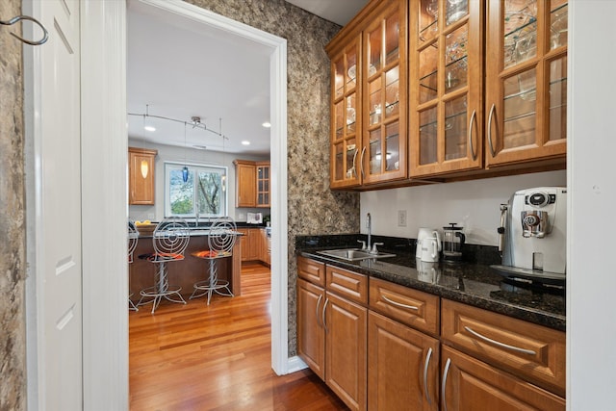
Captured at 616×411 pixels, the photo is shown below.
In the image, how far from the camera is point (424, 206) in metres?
1.91

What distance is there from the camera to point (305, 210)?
2.14 m

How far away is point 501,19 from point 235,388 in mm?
2528

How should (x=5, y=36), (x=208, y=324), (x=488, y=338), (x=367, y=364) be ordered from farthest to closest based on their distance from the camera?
(x=208, y=324), (x=367, y=364), (x=488, y=338), (x=5, y=36)

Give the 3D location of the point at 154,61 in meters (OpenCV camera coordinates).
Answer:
(-1.51, -1.42, 2.69)

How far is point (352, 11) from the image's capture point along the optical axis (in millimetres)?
2189

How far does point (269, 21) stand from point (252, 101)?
5.72 ft

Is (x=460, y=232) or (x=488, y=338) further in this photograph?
(x=460, y=232)

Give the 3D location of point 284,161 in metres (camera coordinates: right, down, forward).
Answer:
(-0.18, -0.33, 2.03)

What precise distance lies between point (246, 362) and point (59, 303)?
5.03 ft

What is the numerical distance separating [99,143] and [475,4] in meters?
1.93

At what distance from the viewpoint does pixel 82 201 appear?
1344mm

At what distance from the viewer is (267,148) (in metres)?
6.30

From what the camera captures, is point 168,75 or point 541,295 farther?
point 168,75

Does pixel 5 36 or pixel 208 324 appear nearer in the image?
pixel 5 36

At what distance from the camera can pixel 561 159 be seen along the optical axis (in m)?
1.05

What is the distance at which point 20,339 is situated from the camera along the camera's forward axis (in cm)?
74

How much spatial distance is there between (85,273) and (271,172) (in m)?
1.26

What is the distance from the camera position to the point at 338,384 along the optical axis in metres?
1.62

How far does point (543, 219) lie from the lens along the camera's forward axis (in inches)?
41.1

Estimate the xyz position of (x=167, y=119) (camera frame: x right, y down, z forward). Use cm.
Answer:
(-226, -138, 440)

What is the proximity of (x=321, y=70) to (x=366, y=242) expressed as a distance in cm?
147

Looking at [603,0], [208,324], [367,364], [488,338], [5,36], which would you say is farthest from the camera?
[208,324]
